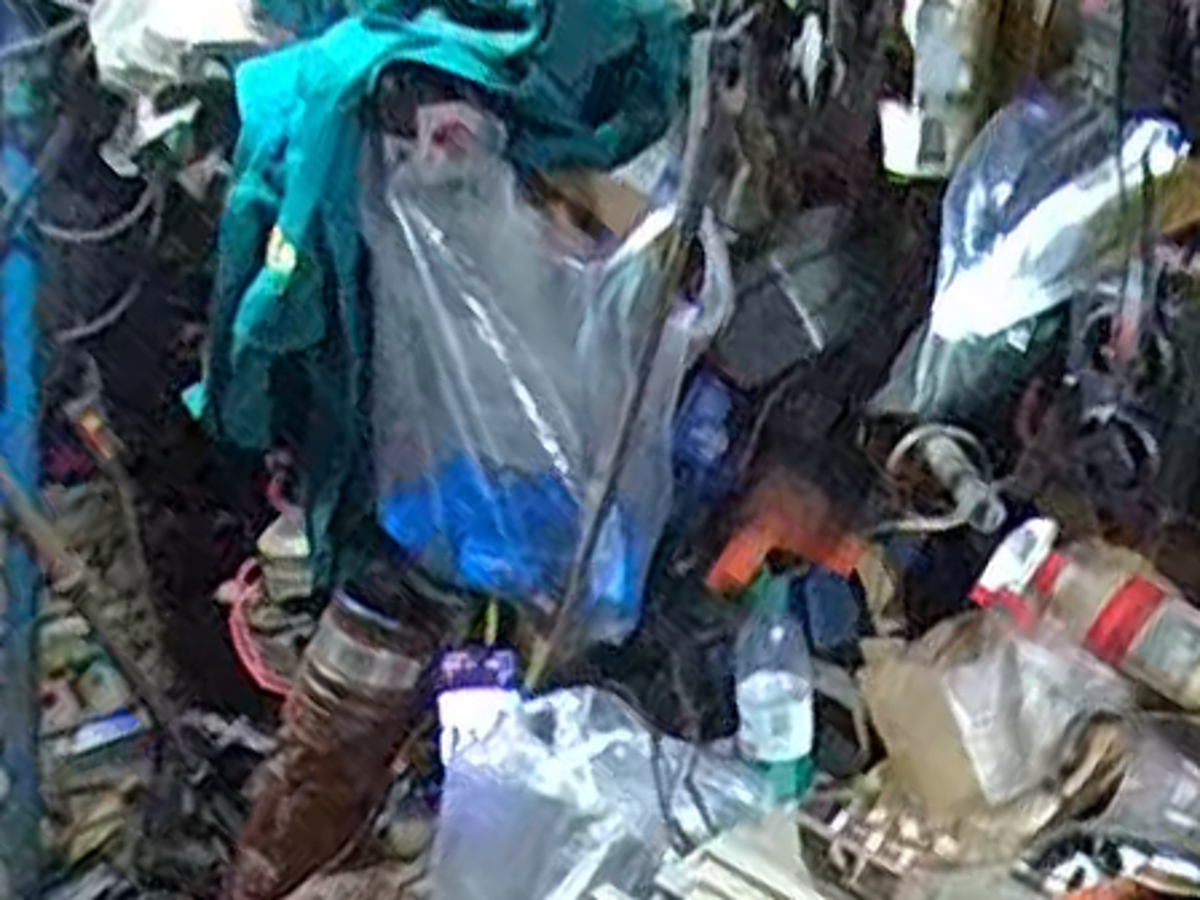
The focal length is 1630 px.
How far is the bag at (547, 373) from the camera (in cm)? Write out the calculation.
Opposite edges: (496, 120), (496, 596)
Physical size ≈ 39.2 cm
Size in pixels = 596 − 120 = 476 px
Distance = focal length × physical size ÷ size in pixels = 1630 × 39.2 ÷ 476 = 134.2 cm
